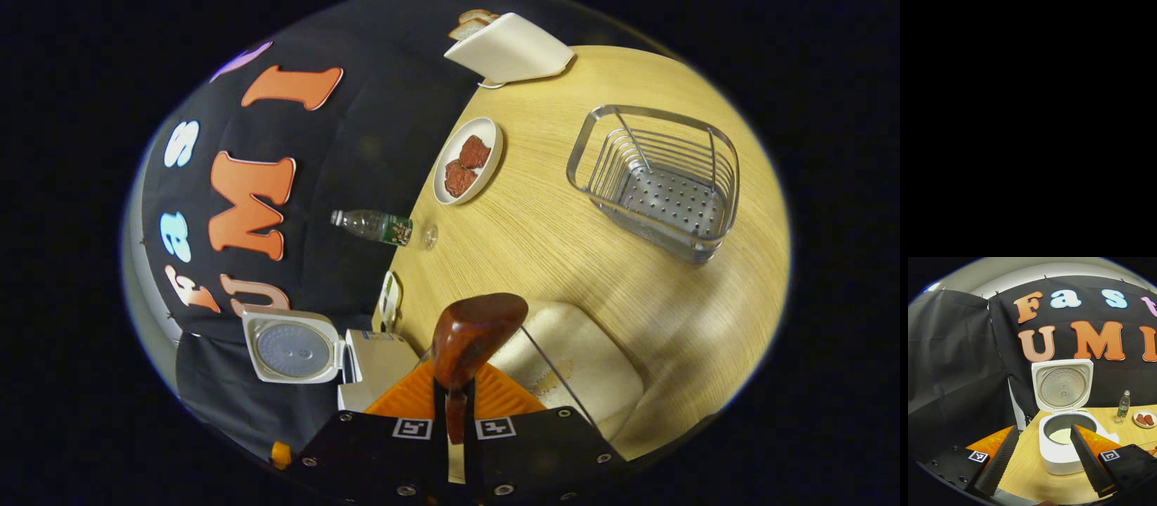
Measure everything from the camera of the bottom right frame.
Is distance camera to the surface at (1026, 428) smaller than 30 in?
yep
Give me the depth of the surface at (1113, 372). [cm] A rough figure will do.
59 cm
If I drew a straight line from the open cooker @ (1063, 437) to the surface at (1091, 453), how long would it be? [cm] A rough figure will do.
40 cm
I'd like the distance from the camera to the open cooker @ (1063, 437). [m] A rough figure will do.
0.41 m
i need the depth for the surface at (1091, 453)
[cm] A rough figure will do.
7 cm
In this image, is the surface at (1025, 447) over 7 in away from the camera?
yep
